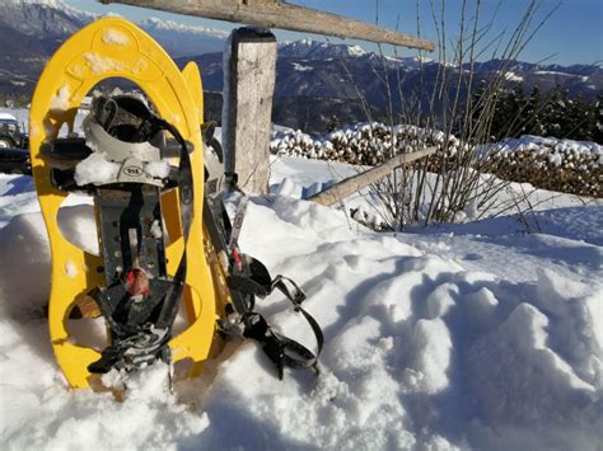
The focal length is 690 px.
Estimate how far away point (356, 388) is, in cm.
103.6
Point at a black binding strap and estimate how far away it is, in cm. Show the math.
Position in the image: (159, 332)
Edge pixels: (129, 370), (185, 141)
Span in pixels = sqrt((185 - 129)^2 + (370 - 141)^2) = 236 px
Physical span ≈ 34.7 cm
Depth = focal length * physical span / span in pixels = 690 * 34.7 / 236 = 101.5 cm
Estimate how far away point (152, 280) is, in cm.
104.7
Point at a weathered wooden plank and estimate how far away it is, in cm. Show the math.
Position in the image: (248, 107)
Edge pixels: (248, 191), (249, 28)
Span in pixels = sqrt((249 - 248)^2 + (191 - 28)^2) = 163 px
Physical span ≈ 42.5 cm
Depth = focal length * physical span / span in pixels = 690 * 42.5 / 163 = 179.9 cm
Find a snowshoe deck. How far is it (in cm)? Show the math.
Position in the image: (93, 269)
Edge pixels: (88, 384), (106, 18)
Span in pixels = sqrt((106 - 88)^2 + (384 - 18)^2) = 366 px
Physical span ≈ 55.0 cm
Depth = focal length * physical span / span in pixels = 690 * 55.0 / 366 = 103.7 cm
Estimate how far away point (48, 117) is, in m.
1.017
